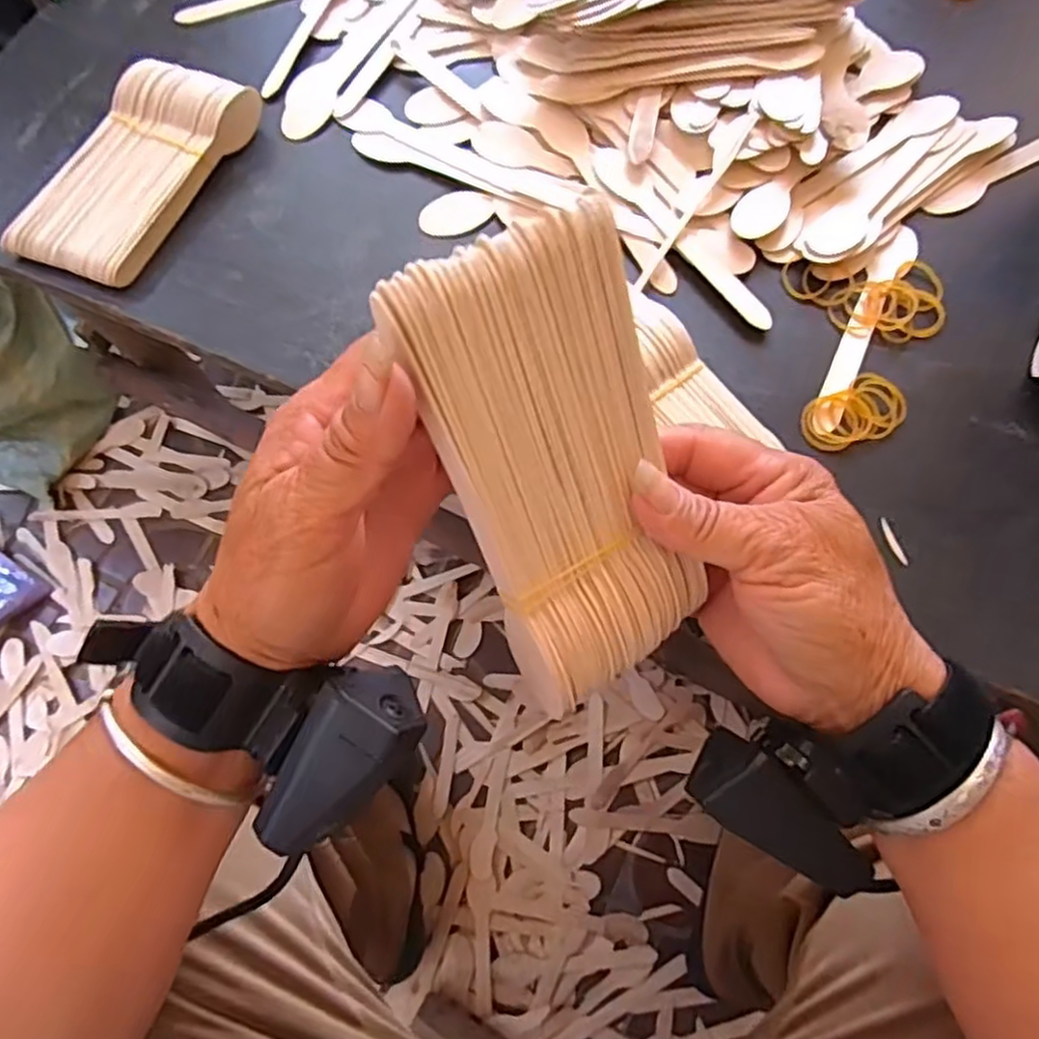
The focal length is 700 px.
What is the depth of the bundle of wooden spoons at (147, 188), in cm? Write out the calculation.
Edge pixels: (212, 74), (63, 271)
Real span ≈ 15.8 cm
Apparent span = √((212 - 63)² + (271 - 74)²) = 247 px
Depth = focal length · real span / apparent span = 700 · 15.8 / 247 = 44.8 cm
